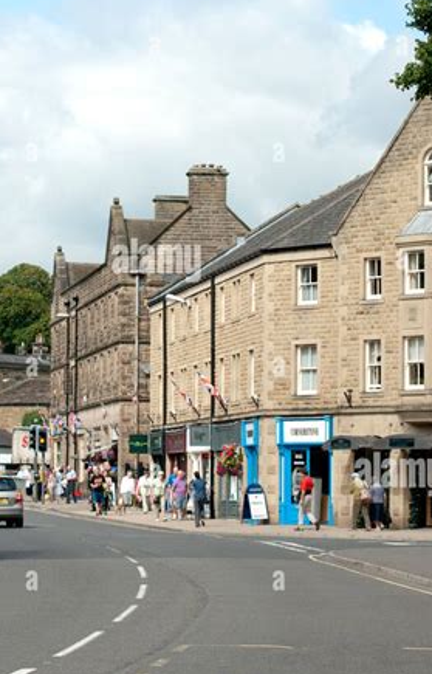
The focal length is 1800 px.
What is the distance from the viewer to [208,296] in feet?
241

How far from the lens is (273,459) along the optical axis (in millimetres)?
62579

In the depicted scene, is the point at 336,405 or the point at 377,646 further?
the point at 336,405

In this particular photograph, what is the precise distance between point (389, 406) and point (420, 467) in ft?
7.09

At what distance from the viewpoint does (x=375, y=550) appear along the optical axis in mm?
40155

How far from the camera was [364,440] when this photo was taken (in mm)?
57866

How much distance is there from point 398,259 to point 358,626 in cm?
3797

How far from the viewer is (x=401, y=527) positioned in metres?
56.9

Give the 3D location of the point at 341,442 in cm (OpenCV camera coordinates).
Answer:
(404, 339, 5813)

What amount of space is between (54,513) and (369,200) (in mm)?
22956

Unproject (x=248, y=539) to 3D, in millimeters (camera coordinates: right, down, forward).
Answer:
(856, 5356, 47647)

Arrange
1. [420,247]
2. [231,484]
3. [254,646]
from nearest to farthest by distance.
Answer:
[254,646] → [420,247] → [231,484]

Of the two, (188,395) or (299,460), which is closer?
(299,460)

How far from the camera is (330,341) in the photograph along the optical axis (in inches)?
2398

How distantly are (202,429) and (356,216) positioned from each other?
15879 mm

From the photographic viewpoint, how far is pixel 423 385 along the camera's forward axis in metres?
57.1

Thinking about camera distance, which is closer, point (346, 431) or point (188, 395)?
point (346, 431)

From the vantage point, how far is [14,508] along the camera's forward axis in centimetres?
5545

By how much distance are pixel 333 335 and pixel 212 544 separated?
18406mm

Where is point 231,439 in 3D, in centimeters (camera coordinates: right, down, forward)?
(58, 385, 6784)

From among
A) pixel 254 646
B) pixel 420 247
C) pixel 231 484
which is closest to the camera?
pixel 254 646

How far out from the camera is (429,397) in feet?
186

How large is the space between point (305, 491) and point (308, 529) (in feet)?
7.28
